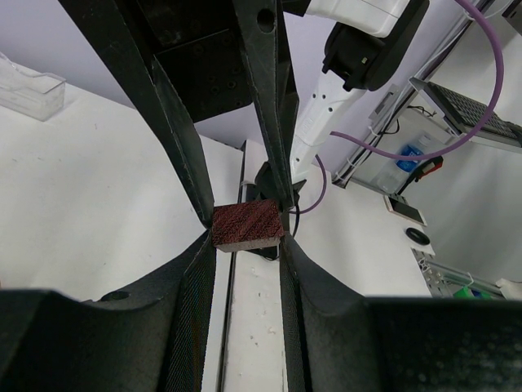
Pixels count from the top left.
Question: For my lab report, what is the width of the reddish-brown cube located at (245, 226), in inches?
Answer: ~1.2in.

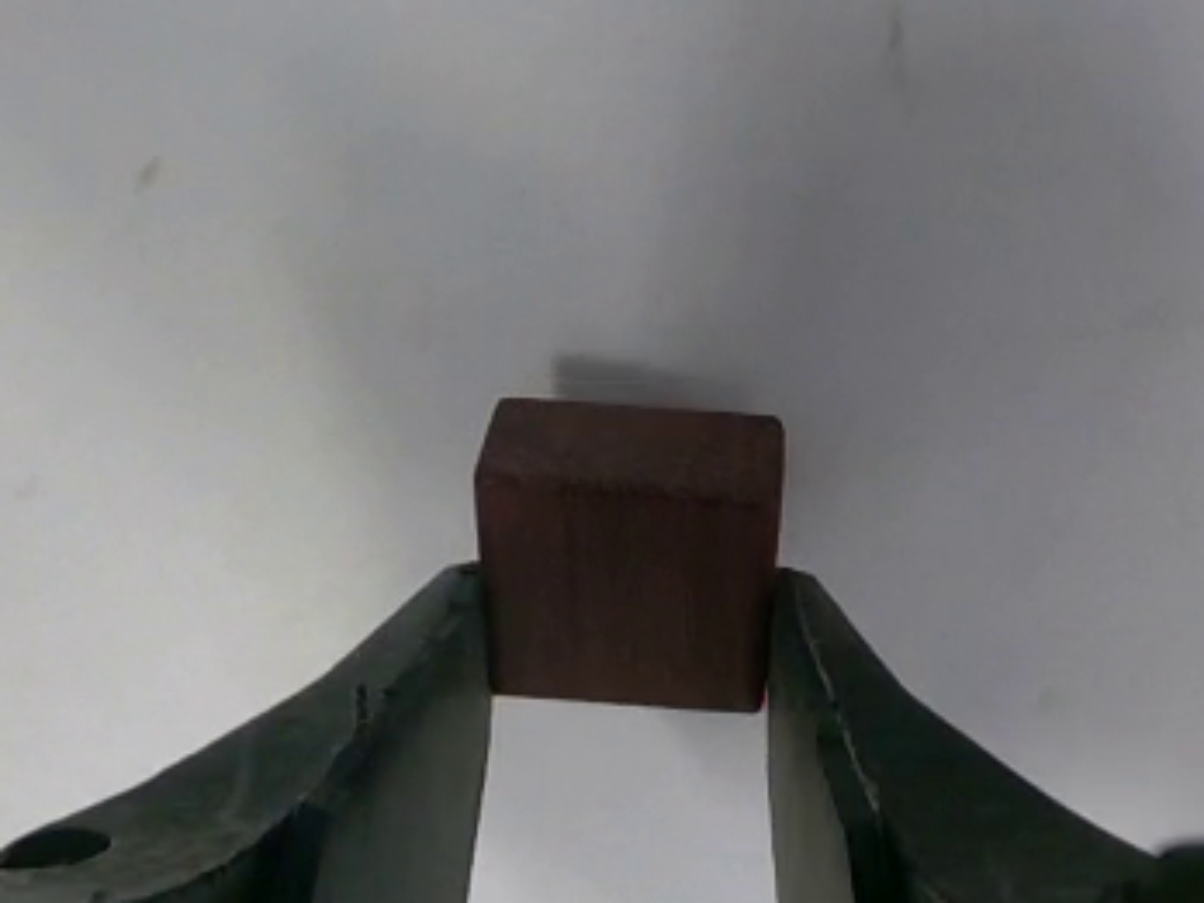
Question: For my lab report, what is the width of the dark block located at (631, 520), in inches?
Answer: ~1.2in.

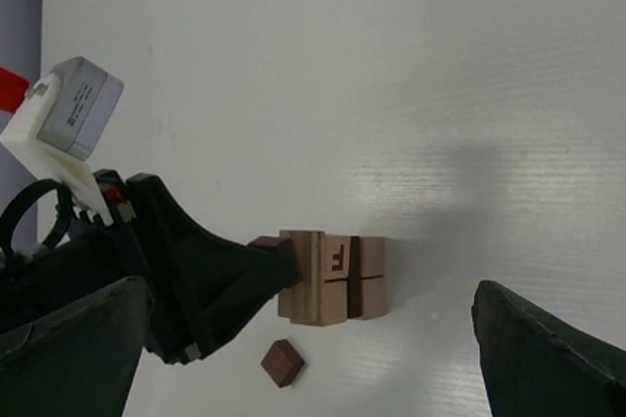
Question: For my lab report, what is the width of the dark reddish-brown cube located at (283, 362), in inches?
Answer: ~1.3in.

